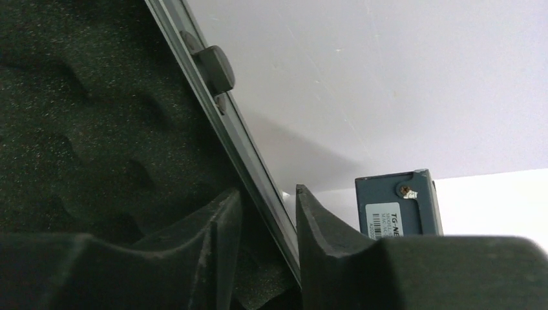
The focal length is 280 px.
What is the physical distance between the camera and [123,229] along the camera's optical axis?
0.155 m

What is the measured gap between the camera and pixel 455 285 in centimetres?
3.0

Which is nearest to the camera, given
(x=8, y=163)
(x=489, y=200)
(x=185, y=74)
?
(x=185, y=74)

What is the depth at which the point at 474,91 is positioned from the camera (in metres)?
0.293

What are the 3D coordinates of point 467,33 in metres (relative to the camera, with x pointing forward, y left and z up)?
(0.230, -0.156, 0.100)

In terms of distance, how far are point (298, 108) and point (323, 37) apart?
0.112 m

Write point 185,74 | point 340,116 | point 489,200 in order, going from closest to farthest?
point 185,74
point 340,116
point 489,200

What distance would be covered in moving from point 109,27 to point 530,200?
2.078 ft

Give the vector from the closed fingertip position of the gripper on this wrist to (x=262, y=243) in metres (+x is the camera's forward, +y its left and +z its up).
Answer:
(0.003, 0.004, -0.030)

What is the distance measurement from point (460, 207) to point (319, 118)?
0.360 meters

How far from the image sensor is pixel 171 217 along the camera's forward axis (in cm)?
15.4

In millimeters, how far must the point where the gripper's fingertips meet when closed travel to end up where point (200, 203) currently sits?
38

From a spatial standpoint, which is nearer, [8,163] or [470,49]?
[8,163]

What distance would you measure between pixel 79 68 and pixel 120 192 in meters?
0.064

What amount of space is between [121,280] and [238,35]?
23.4cm

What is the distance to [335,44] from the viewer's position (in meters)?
0.245

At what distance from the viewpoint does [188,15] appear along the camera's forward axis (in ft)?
0.393

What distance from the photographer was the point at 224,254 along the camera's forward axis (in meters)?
0.096

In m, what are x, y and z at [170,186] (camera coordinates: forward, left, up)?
(0.148, 0.058, -0.017)

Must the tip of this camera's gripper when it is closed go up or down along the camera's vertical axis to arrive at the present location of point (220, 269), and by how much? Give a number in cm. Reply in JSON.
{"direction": "down", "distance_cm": 1.8}

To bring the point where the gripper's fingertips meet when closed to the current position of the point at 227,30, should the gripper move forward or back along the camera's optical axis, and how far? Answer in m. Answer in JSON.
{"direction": "forward", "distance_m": 0.086}

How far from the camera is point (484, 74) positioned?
0.270 m

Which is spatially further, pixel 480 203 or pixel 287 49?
pixel 480 203

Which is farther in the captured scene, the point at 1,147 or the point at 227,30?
the point at 227,30

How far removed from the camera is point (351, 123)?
0.369m

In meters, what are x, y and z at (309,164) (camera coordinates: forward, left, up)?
(0.507, -0.056, -0.019)

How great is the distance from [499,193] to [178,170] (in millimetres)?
575
